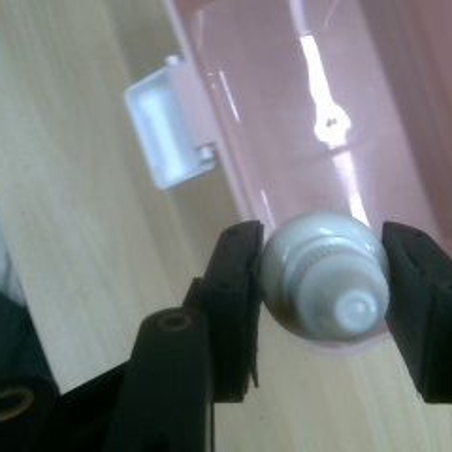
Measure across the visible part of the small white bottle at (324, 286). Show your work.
Real size ≈ 2.8 cm
Endpoints: (324, 213), (324, 339)
Apparent size = 339 − 213 = 126 px
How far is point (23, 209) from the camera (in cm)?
27.1
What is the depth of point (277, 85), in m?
0.280
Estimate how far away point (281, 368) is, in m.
0.287
